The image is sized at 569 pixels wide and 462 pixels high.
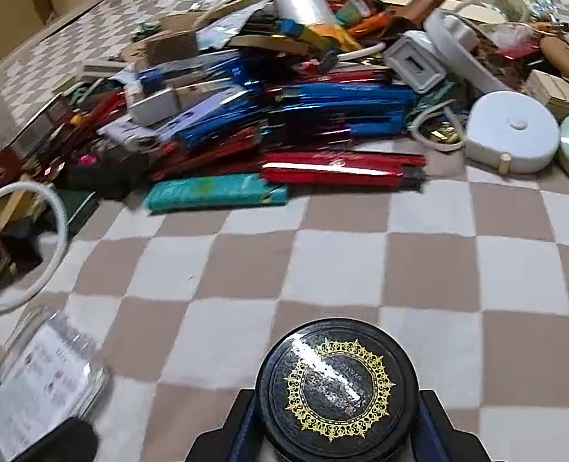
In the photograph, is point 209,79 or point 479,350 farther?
point 209,79

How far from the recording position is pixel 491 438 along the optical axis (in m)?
0.095

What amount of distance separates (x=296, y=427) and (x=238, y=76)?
244 mm

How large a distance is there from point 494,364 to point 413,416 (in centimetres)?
4.2

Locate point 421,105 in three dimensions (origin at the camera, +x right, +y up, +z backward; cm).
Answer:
(7.8, 7.8, -20.9)

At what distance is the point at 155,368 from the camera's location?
138 millimetres

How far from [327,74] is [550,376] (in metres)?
0.217

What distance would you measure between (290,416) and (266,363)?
0.061 ft

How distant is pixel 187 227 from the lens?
0.637 feet

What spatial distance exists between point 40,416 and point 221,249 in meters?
0.116

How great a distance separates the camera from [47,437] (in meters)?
0.101

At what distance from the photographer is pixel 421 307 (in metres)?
0.134

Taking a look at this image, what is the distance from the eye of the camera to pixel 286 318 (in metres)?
0.142

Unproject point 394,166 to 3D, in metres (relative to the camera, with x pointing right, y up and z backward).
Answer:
(0.052, 0.033, -0.180)

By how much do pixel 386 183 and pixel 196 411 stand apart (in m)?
0.132

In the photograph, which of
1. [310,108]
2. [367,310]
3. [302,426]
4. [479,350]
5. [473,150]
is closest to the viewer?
[302,426]

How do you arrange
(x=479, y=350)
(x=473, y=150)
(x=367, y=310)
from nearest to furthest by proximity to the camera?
(x=479, y=350)
(x=367, y=310)
(x=473, y=150)

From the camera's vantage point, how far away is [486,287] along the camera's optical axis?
5.26 inches

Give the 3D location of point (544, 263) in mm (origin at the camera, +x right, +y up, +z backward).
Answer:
(110, -9, -135)

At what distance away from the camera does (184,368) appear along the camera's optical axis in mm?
135

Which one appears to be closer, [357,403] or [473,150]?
[357,403]

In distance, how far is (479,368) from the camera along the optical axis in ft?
0.368
